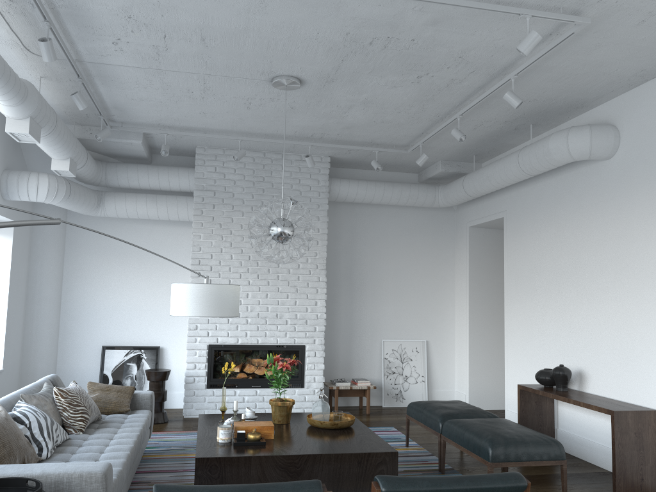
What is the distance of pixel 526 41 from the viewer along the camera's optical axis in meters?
3.42

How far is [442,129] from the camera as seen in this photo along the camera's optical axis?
5.76 metres

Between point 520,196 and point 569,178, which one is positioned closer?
point 569,178

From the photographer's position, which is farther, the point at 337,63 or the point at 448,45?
the point at 337,63

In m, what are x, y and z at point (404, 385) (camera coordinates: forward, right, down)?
(7.68, 1.03, 1.89)

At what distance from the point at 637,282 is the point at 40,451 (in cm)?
452

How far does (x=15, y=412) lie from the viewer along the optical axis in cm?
350

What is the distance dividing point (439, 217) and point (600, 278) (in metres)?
3.21

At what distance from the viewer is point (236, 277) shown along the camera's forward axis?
684cm

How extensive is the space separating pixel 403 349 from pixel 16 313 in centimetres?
477

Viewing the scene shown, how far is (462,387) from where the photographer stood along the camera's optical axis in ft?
25.3

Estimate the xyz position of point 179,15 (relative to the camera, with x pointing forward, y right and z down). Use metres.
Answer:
(3.73, -0.98, -1.52)

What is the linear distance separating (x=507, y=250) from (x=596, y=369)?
6.43 feet

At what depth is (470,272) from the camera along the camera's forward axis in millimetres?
7680

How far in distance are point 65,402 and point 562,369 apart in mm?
4154

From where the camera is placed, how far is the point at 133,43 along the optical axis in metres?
4.16

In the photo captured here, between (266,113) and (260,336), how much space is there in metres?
2.68

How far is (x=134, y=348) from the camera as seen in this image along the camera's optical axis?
704cm

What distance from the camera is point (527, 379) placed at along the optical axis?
6.15 m

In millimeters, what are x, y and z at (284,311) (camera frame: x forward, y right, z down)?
(6922, -527, 800)

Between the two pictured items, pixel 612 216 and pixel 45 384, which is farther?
pixel 612 216

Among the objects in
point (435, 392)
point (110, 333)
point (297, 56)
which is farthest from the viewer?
point (435, 392)

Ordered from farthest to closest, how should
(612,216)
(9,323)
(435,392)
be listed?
(435,392) > (9,323) > (612,216)
